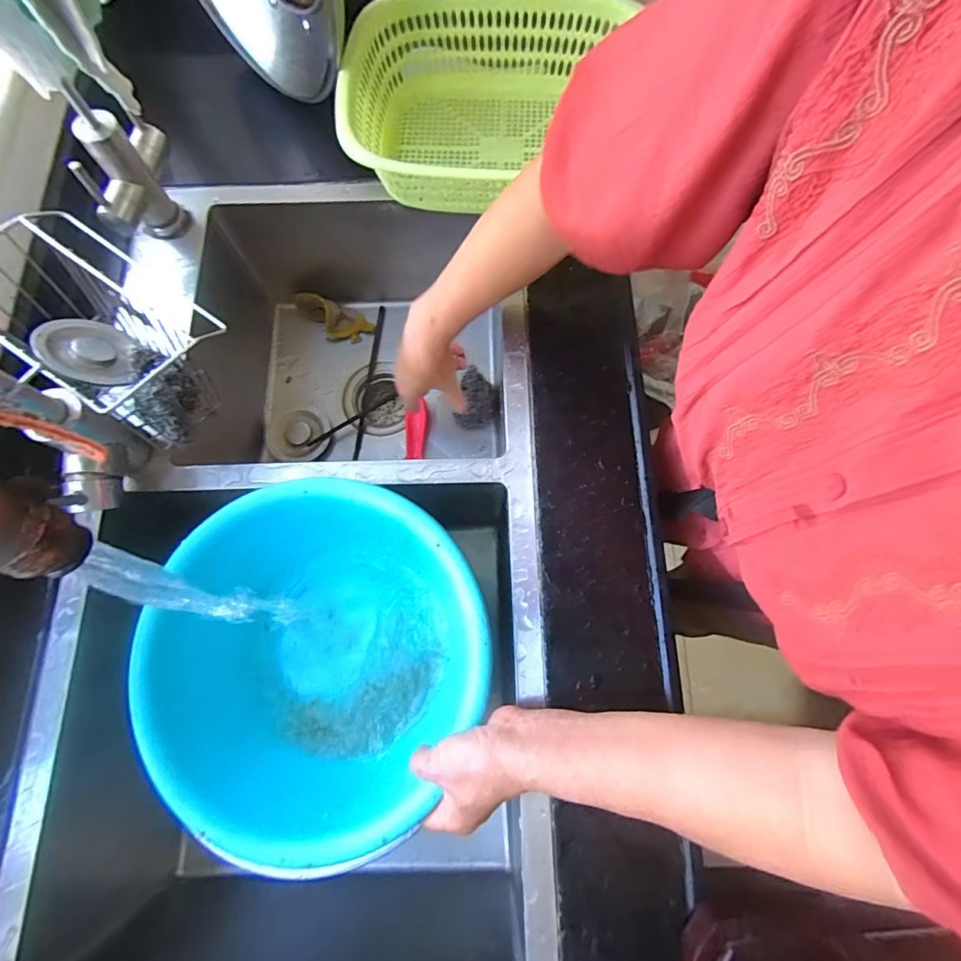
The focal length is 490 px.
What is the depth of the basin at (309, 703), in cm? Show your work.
Endpoints: (309, 478), (309, 881)
Actual size ≈ 37.0 cm
Size in the image = 881 - 478 = 403 px
Distance = focal length * actual size / size in the image = 490 * 37.0 / 403 = 45.0 cm
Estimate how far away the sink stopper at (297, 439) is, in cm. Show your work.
Endpoints: (266, 441), (327, 442)
Actual size ≈ 8.2 cm
Size in the image = sqrt((327 - 266)^2 + (442 - 441)^2) = 61 px
Distance = focal length * actual size / size in the image = 490 * 8.2 / 61 = 65.9 cm
